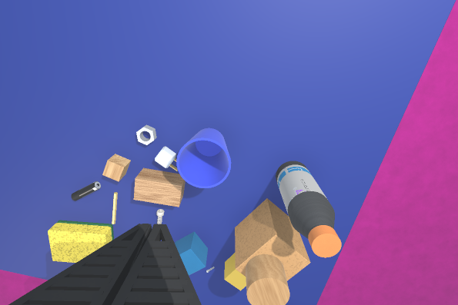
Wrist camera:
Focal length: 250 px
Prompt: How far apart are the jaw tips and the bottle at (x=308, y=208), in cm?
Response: approx 22.4 centimetres

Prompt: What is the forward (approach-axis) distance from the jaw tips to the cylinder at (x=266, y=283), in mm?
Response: Something like 153 millimetres.

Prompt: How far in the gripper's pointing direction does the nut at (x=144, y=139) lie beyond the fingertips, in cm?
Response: The nut at (x=144, y=139) is 27.6 centimetres ahead.

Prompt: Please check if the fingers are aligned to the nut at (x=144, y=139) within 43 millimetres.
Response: no

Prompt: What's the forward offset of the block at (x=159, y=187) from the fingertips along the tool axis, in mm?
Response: 248 millimetres along the approach axis.

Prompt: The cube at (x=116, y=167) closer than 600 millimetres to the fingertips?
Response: yes

